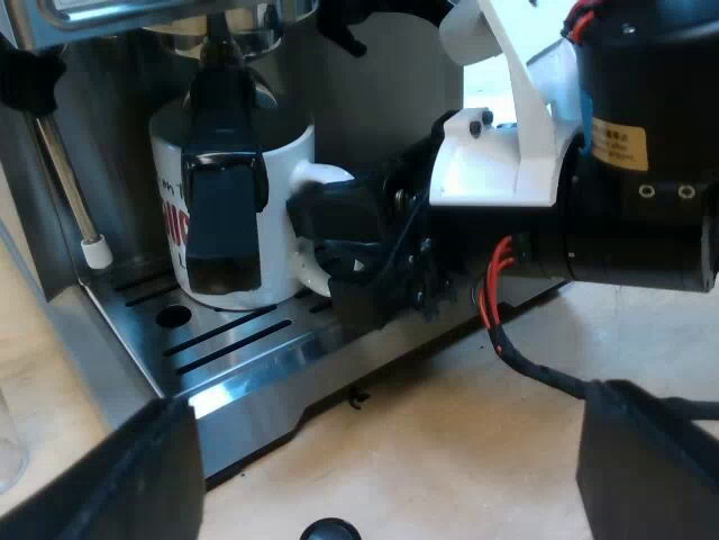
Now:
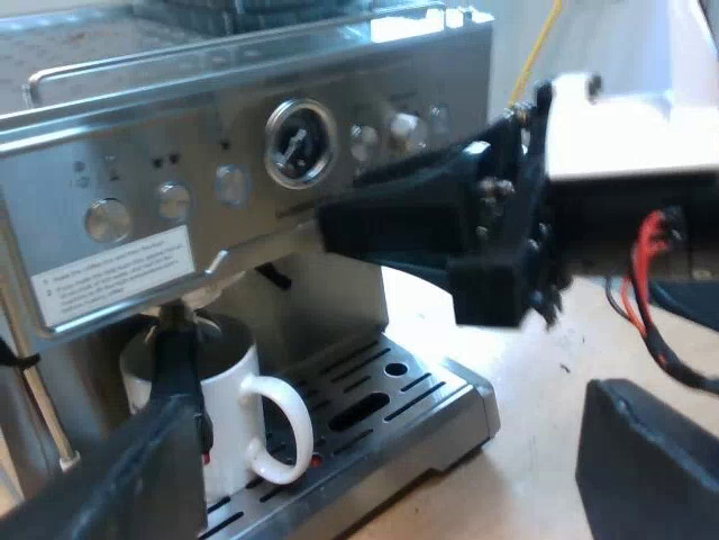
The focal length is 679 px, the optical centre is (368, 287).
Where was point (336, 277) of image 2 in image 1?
[409, 75]
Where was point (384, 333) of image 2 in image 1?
hidden
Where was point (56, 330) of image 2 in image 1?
[70, 17]
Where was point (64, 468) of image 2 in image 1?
[86, 251]
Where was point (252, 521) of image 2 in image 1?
[300, 332]
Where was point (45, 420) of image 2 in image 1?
[64, 189]
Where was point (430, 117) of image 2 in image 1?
out of view
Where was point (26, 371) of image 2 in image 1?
[40, 123]
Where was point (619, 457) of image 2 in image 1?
on the gripper
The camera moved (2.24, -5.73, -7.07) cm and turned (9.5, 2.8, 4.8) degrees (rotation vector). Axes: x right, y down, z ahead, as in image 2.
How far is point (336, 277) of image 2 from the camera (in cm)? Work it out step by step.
Match in image 1: (409, 75)
Lens distortion: small
Without the rotation = (409, 75) rotated by (-9.5, -2.8, -4.8) degrees = (362, 192)
Disparity in y = 192 - 277 = -85 px
Pixels from centre = 192 - 287 = -95 px
Depth = (focal length * move down - pixels from centre * move ahead) / disparity = (679 * (-5.73) - (-95) * (-7.07)) / (-85) = (-3890.67 - 671.65) / (-85) = -4562.32 / (-85) = 53.7 cm
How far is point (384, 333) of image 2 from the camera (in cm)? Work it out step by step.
Match in image 1: hidden, so can't triangulate
Estimated depth ≈ 59.6 cm
